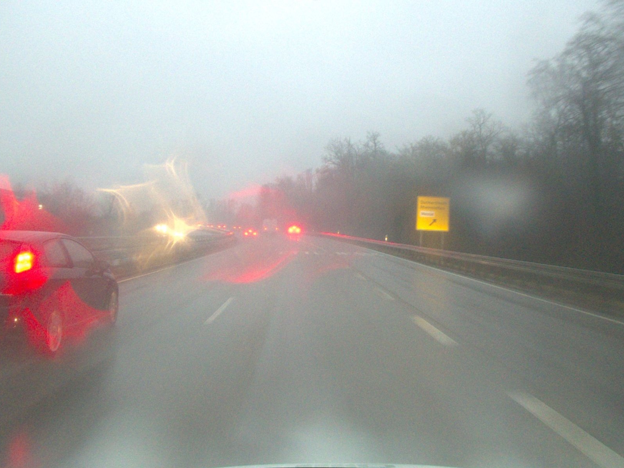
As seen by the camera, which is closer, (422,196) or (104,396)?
(104,396)

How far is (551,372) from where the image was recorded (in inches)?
280

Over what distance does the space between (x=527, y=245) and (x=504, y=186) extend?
42.4ft

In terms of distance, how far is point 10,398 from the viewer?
5622mm

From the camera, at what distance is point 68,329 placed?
7.84 m

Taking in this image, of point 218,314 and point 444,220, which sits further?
point 444,220

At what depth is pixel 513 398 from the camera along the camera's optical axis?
6.09m

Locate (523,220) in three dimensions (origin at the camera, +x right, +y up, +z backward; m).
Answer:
(10.17, 0.60, -30.30)

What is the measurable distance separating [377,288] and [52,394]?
38652 millimetres

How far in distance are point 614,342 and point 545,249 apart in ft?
64.9

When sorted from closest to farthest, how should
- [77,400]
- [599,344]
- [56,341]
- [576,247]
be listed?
[77,400]
[56,341]
[599,344]
[576,247]

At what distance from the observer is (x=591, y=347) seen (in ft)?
29.5

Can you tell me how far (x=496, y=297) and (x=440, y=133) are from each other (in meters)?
11.3

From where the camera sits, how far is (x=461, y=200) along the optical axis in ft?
142

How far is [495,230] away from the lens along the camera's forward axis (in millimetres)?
42946

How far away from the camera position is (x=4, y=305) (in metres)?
5.93

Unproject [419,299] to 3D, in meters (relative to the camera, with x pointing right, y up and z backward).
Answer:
(7.41, -4.32, -43.62)

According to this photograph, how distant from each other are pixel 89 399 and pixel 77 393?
35 centimetres

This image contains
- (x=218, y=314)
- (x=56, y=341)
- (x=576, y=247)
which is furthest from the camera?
(x=576, y=247)

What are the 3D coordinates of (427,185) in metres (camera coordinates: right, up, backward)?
(8.01, 3.20, -43.62)

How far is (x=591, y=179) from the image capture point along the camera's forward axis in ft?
168

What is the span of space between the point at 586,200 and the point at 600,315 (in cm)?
4201

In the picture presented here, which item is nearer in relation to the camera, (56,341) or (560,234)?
(56,341)
